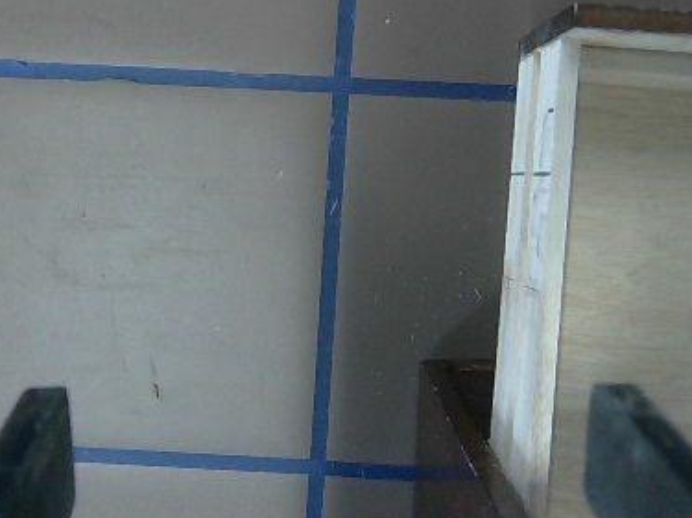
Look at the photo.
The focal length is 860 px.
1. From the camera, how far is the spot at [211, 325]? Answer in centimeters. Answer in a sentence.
From the viewpoint of this photo, the spot at [211, 325] is 52.4 cm away.
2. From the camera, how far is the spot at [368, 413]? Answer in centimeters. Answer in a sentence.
From the viewpoint of this photo, the spot at [368, 413] is 54.0 cm away.
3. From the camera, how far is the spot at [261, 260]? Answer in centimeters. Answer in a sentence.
From the viewpoint of this photo, the spot at [261, 260] is 51.8 cm away.
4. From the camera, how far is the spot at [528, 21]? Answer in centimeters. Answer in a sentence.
From the viewpoint of this photo, the spot at [528, 21] is 50.0 cm away.
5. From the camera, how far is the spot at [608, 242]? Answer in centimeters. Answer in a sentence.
From the viewpoint of this photo, the spot at [608, 242] is 40.7 cm away.
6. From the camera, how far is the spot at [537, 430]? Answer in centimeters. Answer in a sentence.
From the viewpoint of this photo, the spot at [537, 430] is 36.9 cm away.
